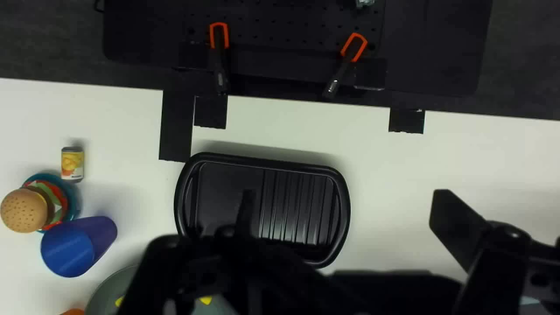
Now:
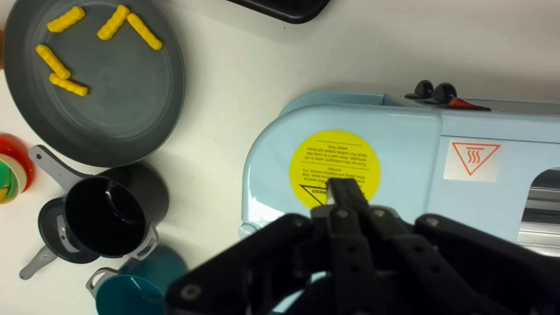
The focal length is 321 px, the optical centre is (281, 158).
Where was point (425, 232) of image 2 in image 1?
on the gripper
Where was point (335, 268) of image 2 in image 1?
on the gripper
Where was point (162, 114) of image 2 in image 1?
out of view
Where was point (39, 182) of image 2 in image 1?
out of view
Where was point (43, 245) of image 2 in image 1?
out of view
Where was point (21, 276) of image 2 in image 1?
out of view
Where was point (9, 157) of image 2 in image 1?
out of view
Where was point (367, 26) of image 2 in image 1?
[373, 250]
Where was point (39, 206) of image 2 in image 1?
out of view
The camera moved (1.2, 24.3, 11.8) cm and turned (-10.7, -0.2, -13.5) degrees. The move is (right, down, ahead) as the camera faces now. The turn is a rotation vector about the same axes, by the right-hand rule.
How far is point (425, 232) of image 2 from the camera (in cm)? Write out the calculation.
Same point in image 1: it moves with the camera, so can't triangulate
Depth by eye ≈ 11.6 cm
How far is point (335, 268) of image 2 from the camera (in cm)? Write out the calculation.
Same point in image 1: it moves with the camera, so can't triangulate
Depth by eye ≈ 8.9 cm
